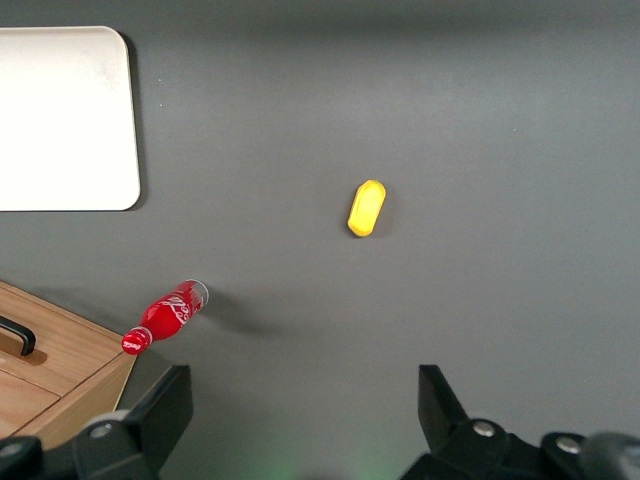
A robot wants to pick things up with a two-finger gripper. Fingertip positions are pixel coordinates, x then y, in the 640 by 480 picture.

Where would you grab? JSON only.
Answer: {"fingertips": [[347, 200], [383, 213]]}

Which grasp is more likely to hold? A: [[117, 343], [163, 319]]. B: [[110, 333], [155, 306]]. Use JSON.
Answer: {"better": "A", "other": "slips"}

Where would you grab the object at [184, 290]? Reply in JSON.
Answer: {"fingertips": [[133, 316], [161, 345]]}

